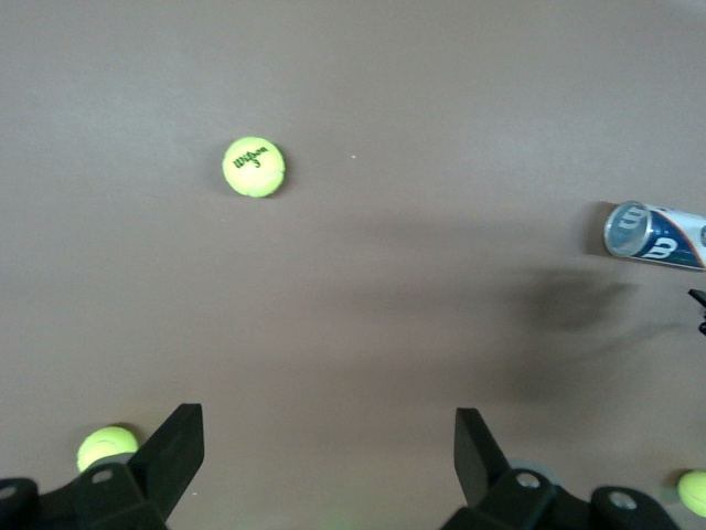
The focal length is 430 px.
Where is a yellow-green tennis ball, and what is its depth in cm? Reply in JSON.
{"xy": [114, 441], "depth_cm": 55.0}
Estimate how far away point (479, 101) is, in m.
0.550
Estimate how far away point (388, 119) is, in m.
0.541
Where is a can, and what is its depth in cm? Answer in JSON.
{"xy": [641, 231], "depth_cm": 54.6}
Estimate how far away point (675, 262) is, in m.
0.573
